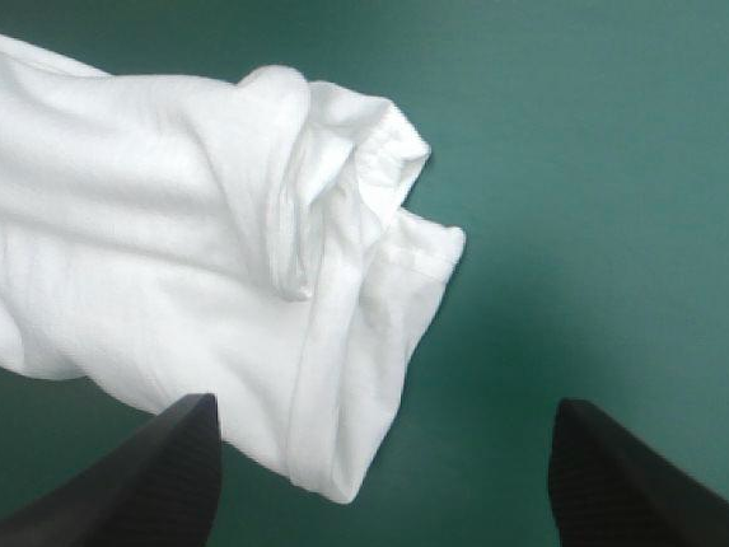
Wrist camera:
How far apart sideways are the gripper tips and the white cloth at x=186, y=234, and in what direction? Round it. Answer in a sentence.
Lining my fingers up with the white cloth at x=186, y=234 takes a sideways move of 7 centimetres to the left.
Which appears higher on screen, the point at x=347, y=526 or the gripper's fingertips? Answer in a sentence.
The gripper's fingertips are higher in the photo.
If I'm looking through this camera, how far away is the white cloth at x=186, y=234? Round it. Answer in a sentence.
As far as I can tell, the white cloth at x=186, y=234 is 22 centimetres from the camera.
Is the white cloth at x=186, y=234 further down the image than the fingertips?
No.
